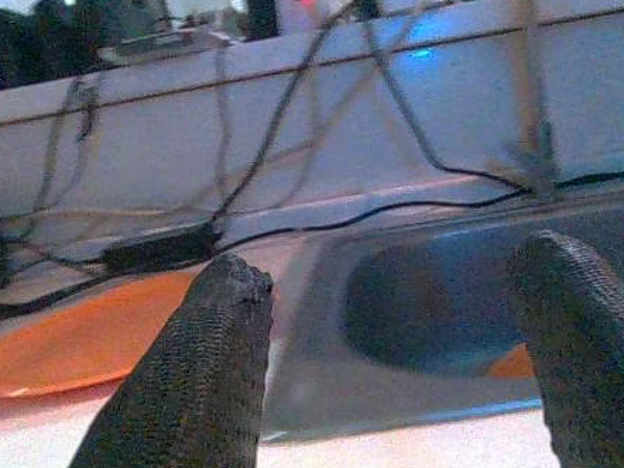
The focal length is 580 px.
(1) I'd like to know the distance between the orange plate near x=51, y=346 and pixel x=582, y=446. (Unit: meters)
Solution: 0.461
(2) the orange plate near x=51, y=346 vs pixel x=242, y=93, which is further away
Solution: pixel x=242, y=93
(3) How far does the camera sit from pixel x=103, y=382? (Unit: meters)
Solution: 0.370
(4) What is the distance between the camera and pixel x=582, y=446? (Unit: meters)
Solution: 0.074
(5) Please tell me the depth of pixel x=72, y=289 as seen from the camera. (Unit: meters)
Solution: 0.620
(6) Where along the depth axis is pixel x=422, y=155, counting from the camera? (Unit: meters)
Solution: 0.687
